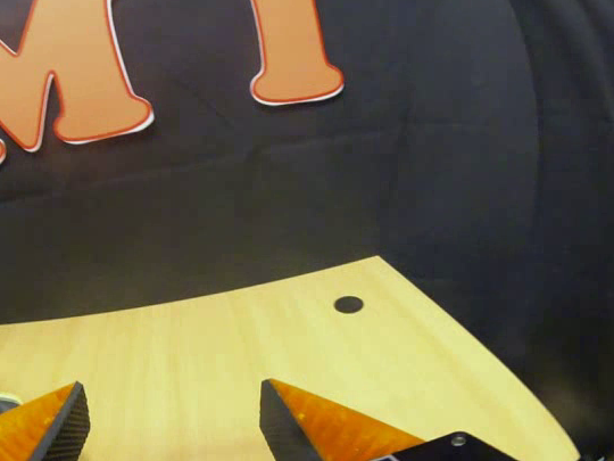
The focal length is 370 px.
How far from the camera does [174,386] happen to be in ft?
1.48

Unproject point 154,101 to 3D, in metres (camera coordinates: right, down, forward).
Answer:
(-0.202, -0.209, 0.456)

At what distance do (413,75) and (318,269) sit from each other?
45.5cm

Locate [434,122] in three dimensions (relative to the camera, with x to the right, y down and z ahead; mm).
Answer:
(267, -225, 663)

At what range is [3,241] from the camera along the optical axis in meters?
0.46

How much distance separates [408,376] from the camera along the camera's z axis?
0.46 meters

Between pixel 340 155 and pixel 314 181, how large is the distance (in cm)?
6.9

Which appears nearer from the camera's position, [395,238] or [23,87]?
[23,87]

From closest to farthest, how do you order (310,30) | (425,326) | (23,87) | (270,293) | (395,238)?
(23,87), (310,30), (425,326), (270,293), (395,238)

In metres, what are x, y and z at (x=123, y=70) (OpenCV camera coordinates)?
(-0.231, -0.255, 0.413)

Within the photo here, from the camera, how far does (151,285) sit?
24.30 inches

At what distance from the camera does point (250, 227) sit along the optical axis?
2.063 feet

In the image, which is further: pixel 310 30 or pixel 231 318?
pixel 231 318

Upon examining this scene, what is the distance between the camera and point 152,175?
512 mm

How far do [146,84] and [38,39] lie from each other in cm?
17.6

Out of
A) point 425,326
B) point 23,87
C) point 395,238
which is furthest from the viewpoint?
point 395,238

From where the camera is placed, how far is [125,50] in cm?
40.2

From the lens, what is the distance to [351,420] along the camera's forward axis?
119 mm

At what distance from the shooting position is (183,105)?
0.48m

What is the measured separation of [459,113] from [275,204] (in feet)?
1.45

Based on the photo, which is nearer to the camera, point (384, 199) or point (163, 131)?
point (163, 131)

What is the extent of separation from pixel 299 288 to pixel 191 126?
1.247ft

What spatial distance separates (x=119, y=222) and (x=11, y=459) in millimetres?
527
